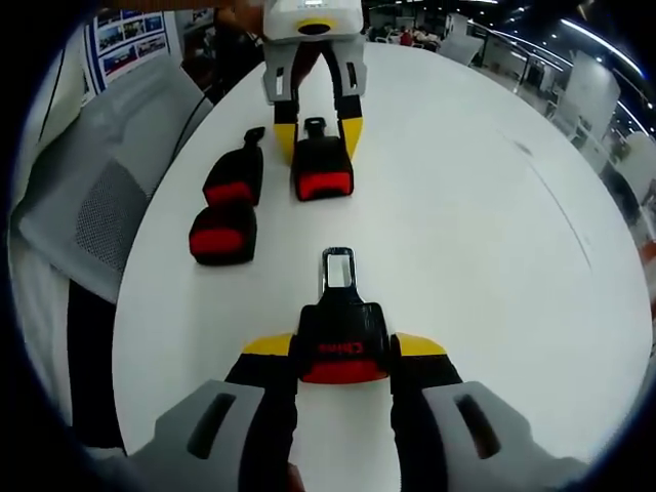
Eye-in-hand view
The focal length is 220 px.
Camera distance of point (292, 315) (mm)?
141

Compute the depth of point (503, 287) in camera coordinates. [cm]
14.8

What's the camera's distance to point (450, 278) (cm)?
15.5

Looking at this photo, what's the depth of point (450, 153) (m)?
0.258

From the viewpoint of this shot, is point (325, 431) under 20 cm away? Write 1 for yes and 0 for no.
1

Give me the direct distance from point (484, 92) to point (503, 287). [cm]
68.2

